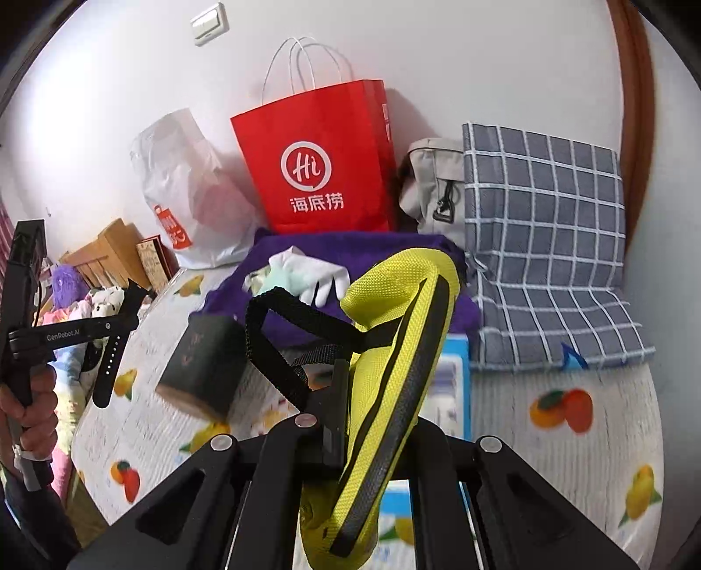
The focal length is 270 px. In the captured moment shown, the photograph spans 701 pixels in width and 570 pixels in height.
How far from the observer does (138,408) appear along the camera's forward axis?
28.5cm

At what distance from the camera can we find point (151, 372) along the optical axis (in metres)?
0.334

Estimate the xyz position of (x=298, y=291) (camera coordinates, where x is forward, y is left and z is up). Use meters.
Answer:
(0.363, 0.079, 0.008)

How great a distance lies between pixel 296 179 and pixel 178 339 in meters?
0.329

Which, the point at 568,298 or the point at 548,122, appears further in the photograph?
the point at 548,122

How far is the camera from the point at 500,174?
0.267m

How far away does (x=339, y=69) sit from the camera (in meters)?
0.340

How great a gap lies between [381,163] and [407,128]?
11.5cm

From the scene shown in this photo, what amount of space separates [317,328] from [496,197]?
0.277m

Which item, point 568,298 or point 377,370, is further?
point 568,298

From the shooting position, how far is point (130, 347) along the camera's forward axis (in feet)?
1.269

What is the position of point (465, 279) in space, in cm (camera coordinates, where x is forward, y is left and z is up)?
(33.1, -14.1, 2.5)

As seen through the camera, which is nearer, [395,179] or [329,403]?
[329,403]

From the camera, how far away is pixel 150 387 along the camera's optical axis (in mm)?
313

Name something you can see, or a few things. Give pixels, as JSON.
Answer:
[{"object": "yellow woven pouch", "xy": [394, 351]}]

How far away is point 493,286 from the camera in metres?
0.315

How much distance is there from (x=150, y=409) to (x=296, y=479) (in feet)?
1.253

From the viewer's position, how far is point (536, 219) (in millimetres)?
277
